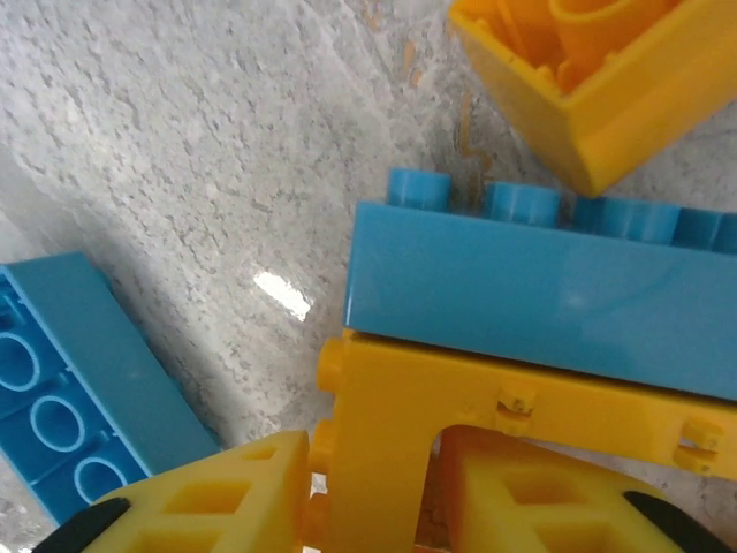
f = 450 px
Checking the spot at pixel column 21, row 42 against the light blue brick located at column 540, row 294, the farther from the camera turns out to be the spot at pixel column 21, row 42.
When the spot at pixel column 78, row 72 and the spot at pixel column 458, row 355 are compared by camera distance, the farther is the spot at pixel column 78, row 72.
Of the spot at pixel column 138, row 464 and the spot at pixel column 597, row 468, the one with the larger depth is the spot at pixel column 138, row 464.
